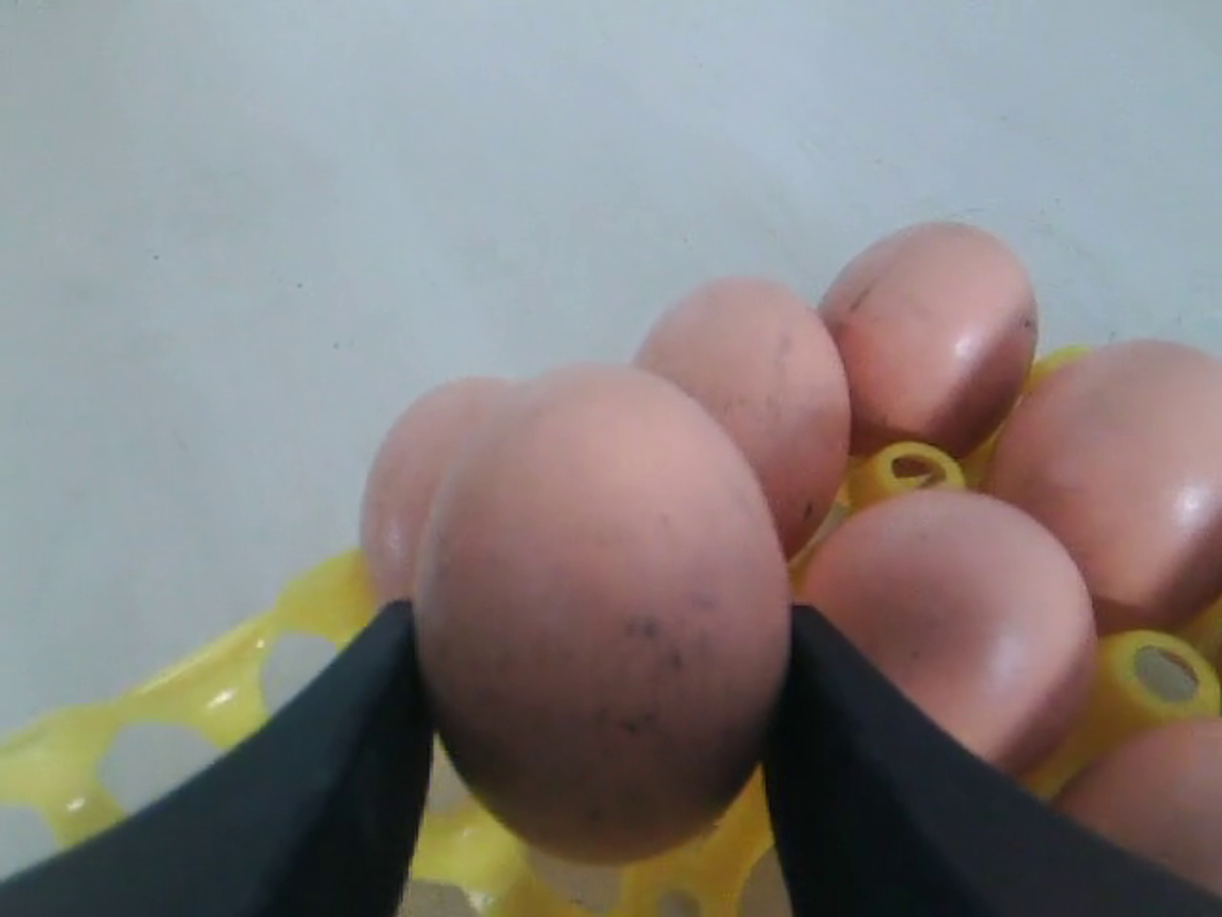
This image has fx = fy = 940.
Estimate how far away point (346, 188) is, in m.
0.322
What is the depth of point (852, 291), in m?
0.179
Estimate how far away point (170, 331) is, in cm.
27.8
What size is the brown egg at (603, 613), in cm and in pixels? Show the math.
True size: about 5.3 cm
Endpoints: (590, 860), (616, 368)
Apparent size = sqrt((616 - 590)^2 + (860 - 368)^2) = 493 px
